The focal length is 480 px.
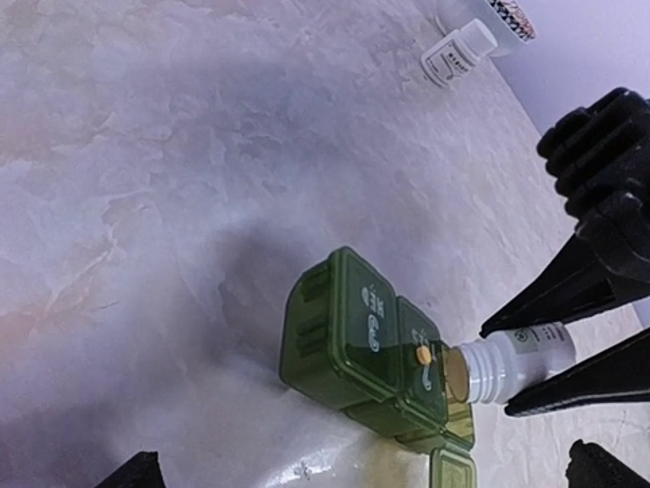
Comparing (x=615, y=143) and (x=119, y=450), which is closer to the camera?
(x=615, y=143)

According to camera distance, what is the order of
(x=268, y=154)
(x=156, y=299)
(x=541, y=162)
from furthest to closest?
(x=541, y=162)
(x=268, y=154)
(x=156, y=299)

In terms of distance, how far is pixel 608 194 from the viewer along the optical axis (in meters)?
0.07

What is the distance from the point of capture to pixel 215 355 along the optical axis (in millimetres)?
136

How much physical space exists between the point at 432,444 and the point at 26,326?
5.22 inches

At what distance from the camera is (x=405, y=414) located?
137 mm

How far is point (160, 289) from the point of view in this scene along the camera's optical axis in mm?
134

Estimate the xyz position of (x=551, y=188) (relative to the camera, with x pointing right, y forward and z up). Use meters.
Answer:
(0.244, 0.473, 0.061)

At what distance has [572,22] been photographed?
55.4 cm

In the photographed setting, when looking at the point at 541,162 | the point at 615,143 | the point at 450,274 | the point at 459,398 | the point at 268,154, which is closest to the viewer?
the point at 615,143

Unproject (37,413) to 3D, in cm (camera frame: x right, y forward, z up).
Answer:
(-7.0, 9.5, -4.0)

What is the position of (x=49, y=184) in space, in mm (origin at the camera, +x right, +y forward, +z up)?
(-81, 123, 17)

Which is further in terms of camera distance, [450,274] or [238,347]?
[450,274]

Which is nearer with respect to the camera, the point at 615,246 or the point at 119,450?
the point at 615,246

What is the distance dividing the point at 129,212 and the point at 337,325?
7.2 cm

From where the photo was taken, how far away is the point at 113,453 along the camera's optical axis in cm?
10.3

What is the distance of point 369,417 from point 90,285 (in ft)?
0.30

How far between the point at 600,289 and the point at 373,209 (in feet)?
0.36

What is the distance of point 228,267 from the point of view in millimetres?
154

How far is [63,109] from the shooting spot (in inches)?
5.33

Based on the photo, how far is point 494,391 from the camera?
158 mm

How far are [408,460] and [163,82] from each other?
0.17 m
